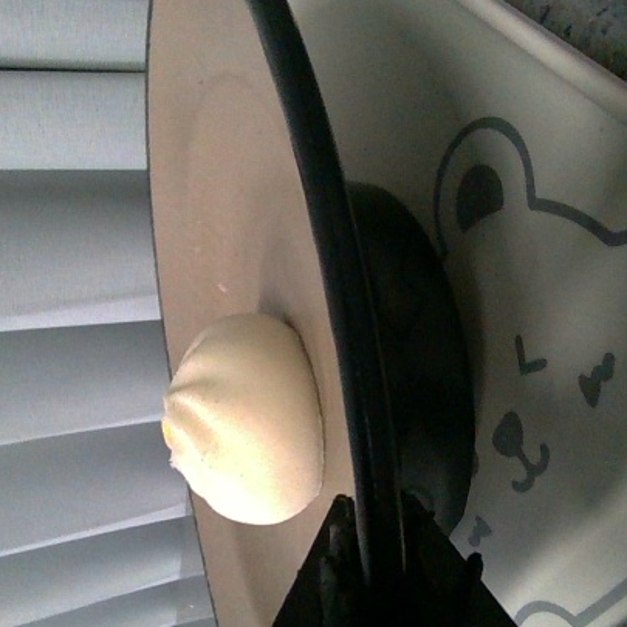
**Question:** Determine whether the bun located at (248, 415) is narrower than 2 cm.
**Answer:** no

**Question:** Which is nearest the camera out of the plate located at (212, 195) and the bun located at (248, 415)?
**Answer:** the bun

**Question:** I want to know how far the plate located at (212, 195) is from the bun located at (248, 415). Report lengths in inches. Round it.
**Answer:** ~3 in

